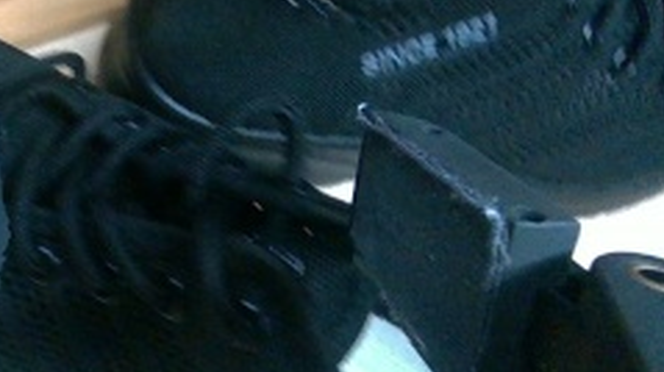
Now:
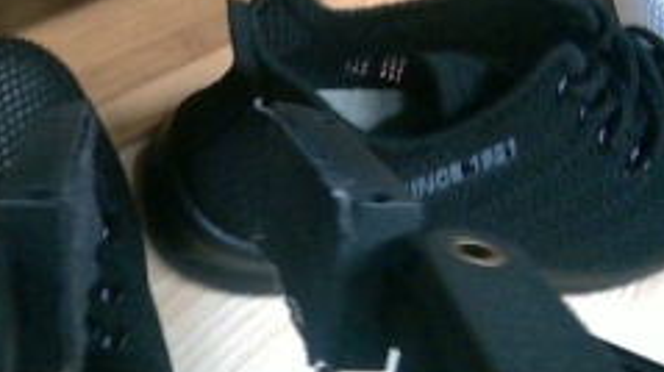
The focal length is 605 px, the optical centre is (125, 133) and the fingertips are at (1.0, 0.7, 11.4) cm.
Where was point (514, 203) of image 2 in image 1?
[488, 92]
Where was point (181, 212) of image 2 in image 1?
[146, 92]
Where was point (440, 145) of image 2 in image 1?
[414, 8]
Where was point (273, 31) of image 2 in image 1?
out of view
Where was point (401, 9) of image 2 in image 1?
out of view
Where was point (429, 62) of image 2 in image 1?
out of view
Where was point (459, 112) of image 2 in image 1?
out of view
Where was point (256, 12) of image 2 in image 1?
out of view
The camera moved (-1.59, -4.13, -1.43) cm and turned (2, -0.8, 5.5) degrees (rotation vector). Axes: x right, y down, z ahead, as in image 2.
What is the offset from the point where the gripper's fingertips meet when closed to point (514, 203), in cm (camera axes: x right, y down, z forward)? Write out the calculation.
Match in image 1: (488, 92)
Lens distortion: small
Corrected for the turn = (488, 92) rotated by (-2, 0.8, -5.5) degrees = (494, 78)
Disparity in y = 78 - 203 = -125 px
Pixels from centre = 78 - 133 = -55 px
Depth = (focal length * move down - pixels from centre * move ahead) / disparity = (605 * (-4.13) - (-55) * (-1.43)) / (-125) = (-2498.65 - 78.65) / (-125) = -2577.3 / (-125) = 20.6 cm
Right of the camera ≈ 13.4 cm
Down from the camera ≈ 2.4 cm
From the fingertips = (right, down, depth) - fingertips = (13.4, 2.4, 20.6) - (1.0, 0.7, 11.4) = (12.4, 1.7, 9.2) cm
Is that point where the fingertips would close? no
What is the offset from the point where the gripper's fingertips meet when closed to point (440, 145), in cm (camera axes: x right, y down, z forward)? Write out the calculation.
Match in image 1: (414, 8)
Lens distortion: small
Corrected for the turn = (414, 8) rotated by (-2, 0.8, -5.5) degrees = (410, 2)
Disparity in y = 2 - 145 = -143 px
Pixels from centre = 2 - 133 = -131 px
Depth = (focal length * move down - pixels from centre * move ahead) / disparity = (605 * (-4.13) - (-131) * (-1.43)) / (-143) = (-2498.65 - 187.33) / (-143) = -2685.98 / (-143) = 18.8 cm
Right of the camera = (x - centre x) * depth / focal length = (440 - 125) * 18.8 / 605 = 9.8 cm
Down from the camera = (y - centre y) * depth / focal length = (145 - 133) * 18.8 / 605 = 0.4 cm
From the fingertips = (right, down, depth) - fingertips = (9.8, 0.4, 18.8) - (1.0, 0.7, 11.4) = (8.8, -0.3, 7.4) cm
Is that point where the fingertips would close? no
